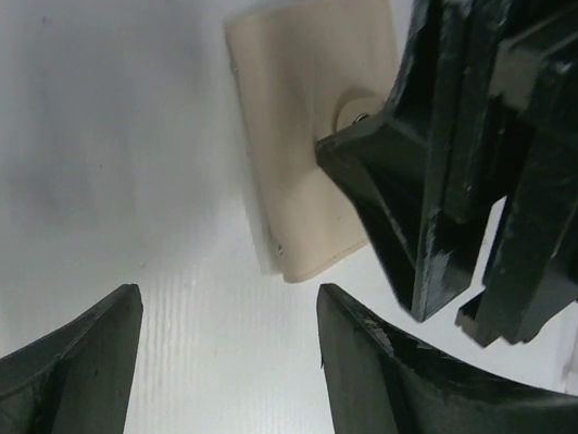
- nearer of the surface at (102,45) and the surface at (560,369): the surface at (102,45)
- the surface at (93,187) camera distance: 156mm
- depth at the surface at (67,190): 152mm
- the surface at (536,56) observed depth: 75mm
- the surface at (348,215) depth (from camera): 211mm
